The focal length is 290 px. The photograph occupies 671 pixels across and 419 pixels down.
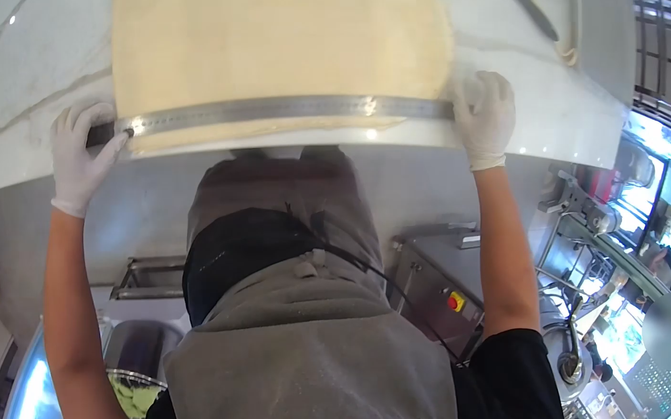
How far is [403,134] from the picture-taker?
408 millimetres

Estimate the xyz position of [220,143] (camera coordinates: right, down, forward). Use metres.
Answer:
(-0.149, -0.087, 0.354)

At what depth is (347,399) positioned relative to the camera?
162mm

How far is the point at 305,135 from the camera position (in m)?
0.38

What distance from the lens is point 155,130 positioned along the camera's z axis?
31.7cm

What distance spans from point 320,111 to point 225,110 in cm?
12.1

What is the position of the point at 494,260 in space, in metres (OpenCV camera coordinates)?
(0.227, 0.069, 0.367)

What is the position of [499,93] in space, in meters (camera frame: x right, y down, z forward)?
(0.229, -0.165, 0.339)

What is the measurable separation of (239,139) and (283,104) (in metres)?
0.07

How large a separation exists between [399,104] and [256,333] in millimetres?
335

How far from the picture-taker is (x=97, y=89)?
0.864 feet

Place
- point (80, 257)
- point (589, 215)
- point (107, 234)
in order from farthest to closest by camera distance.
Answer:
point (589, 215)
point (107, 234)
point (80, 257)

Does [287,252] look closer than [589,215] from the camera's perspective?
Yes

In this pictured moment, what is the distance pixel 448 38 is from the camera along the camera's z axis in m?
0.35

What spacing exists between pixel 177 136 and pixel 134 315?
1.01 m

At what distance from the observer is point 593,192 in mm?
1554

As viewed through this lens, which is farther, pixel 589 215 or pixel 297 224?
pixel 589 215

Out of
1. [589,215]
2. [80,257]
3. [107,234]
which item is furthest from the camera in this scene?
[589,215]

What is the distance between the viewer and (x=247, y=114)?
0.34 metres

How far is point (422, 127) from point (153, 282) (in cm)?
154.7

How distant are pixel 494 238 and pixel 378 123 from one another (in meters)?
0.23

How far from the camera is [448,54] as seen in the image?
0.36 m
